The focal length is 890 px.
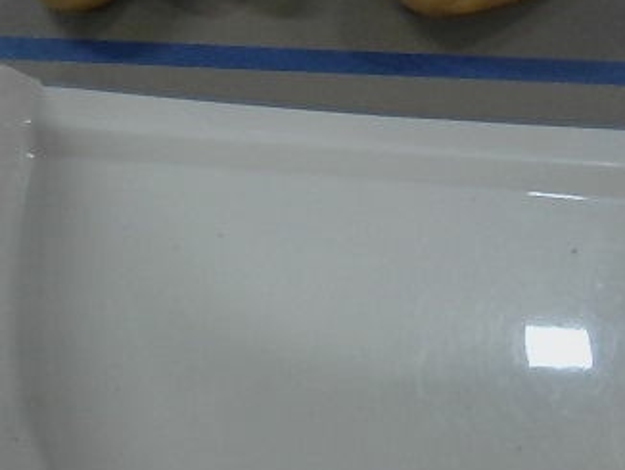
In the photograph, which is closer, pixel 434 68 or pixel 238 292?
pixel 238 292

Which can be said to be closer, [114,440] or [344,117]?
[114,440]

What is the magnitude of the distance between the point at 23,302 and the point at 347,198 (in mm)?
96

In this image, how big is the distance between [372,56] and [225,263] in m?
0.092

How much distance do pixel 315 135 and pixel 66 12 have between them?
3.91 inches

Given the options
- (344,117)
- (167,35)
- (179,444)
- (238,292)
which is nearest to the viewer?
(179,444)

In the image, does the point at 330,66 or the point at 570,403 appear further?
the point at 330,66

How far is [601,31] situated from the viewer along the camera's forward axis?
11.99 inches

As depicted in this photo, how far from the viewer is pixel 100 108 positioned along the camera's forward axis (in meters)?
0.274

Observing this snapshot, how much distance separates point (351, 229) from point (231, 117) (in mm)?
52

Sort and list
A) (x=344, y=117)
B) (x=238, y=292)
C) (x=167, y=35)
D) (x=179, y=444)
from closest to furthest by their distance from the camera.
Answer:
(x=179, y=444) → (x=238, y=292) → (x=344, y=117) → (x=167, y=35)

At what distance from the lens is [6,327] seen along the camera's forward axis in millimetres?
235

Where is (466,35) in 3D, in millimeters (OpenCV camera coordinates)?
(51, -66, 302)

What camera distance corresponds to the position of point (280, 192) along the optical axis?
0.263 m

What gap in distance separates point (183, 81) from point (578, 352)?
14.7cm

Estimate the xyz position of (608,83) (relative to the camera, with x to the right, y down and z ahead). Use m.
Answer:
(0.096, -0.049, 0.292)

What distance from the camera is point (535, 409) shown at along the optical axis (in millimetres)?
229

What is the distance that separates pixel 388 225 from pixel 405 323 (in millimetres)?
31

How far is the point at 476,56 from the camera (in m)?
0.297

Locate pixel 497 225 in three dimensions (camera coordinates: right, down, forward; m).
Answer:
(0.053, -0.003, 0.258)

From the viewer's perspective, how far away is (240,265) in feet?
0.820

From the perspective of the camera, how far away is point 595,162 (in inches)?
10.51

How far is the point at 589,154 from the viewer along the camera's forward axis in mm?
269
